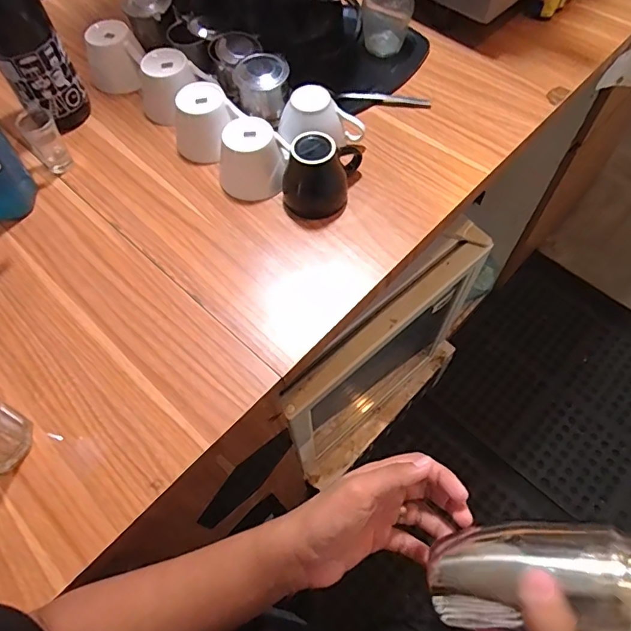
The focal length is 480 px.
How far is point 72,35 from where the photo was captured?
0.959m

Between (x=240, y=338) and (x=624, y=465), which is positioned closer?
(x=240, y=338)

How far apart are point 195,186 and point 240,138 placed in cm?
8.5

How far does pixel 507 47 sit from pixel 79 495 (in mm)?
815

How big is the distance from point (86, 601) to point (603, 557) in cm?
36.6

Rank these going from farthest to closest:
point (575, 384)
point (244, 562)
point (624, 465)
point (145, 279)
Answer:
point (575, 384), point (624, 465), point (145, 279), point (244, 562)

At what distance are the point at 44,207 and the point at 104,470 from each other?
1.143ft

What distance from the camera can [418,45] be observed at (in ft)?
2.415

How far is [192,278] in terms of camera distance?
55.1 centimetres

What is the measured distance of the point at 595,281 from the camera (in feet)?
5.559

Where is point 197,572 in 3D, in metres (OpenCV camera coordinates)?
(-0.088, 0.192, 0.358)

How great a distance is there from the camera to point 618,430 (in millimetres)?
1417

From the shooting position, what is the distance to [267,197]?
601mm

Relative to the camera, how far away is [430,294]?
757 mm

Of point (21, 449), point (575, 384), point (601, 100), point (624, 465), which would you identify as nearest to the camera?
point (21, 449)

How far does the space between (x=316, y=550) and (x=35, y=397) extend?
0.331 m

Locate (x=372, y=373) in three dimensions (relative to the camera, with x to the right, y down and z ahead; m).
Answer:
(0.143, 0.147, 1.211)

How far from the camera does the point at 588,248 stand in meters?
1.751

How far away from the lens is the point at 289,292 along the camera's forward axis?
0.532 meters

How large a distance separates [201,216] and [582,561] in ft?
1.638

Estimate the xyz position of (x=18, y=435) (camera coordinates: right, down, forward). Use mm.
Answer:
(-282, 114, 456)

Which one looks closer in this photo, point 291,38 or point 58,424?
point 58,424

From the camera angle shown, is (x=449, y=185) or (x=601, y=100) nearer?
(x=449, y=185)
